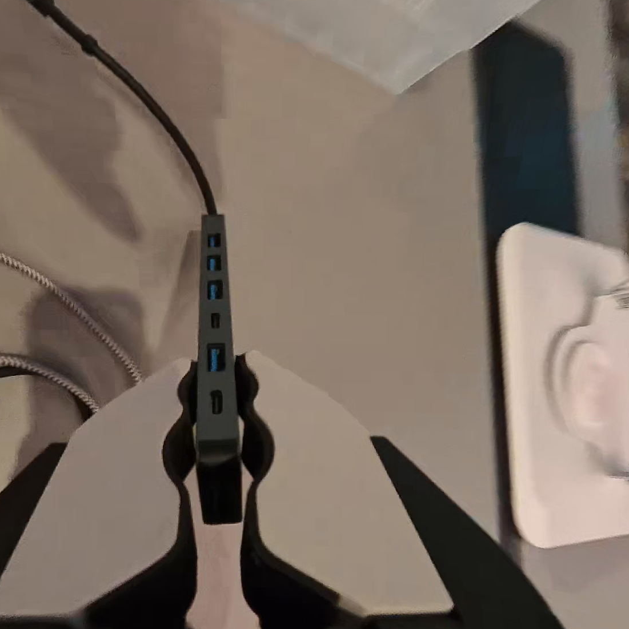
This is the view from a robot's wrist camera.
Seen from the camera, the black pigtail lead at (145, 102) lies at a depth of 8.4 in.
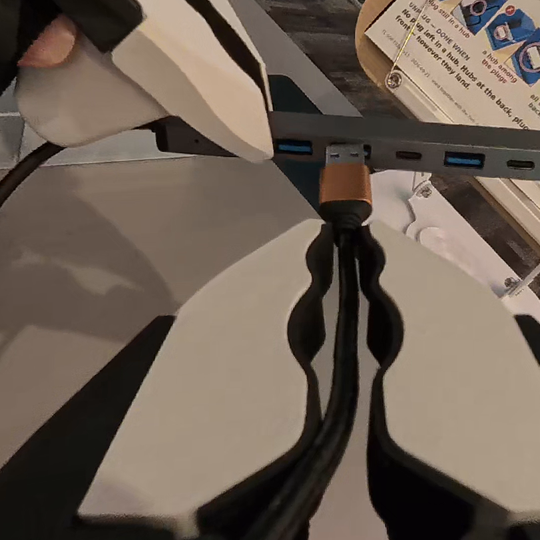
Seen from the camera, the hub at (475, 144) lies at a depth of 6.0 in.
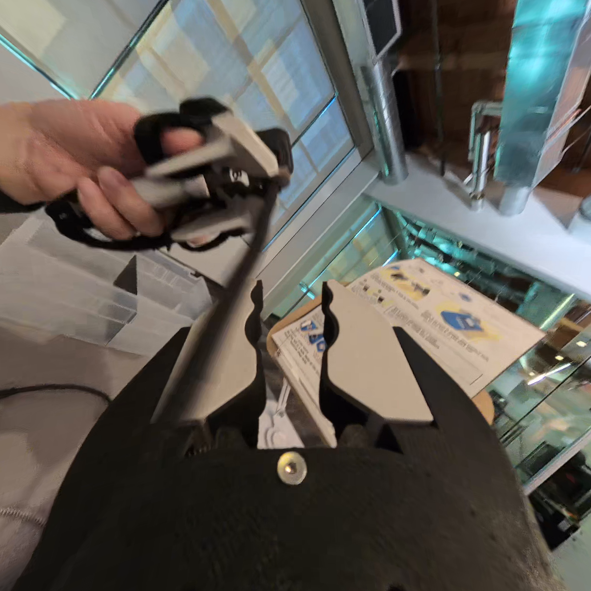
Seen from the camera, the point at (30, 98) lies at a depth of 69.2 in.
